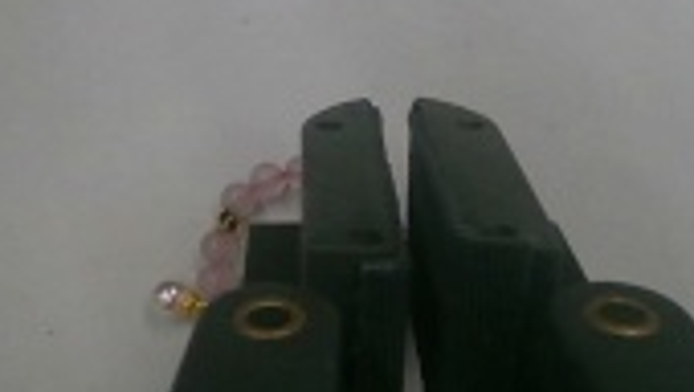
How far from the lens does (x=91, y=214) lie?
11.7 centimetres

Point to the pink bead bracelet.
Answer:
(234, 226)

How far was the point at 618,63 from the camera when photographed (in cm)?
13.5

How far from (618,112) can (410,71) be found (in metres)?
0.031

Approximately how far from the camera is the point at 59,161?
120 mm

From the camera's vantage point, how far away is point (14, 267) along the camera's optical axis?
11.3 cm

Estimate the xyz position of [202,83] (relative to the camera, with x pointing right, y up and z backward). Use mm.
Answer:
(-21, 17, -128)

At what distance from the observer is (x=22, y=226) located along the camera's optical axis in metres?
0.116

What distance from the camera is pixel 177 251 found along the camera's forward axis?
0.380ft

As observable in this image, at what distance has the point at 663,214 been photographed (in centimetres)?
12.3

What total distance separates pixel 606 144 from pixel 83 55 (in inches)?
3.04

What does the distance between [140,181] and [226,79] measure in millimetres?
20

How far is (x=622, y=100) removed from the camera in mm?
132

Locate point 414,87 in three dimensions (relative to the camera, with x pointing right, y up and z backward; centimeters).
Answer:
(1.0, 1.6, -13.0)
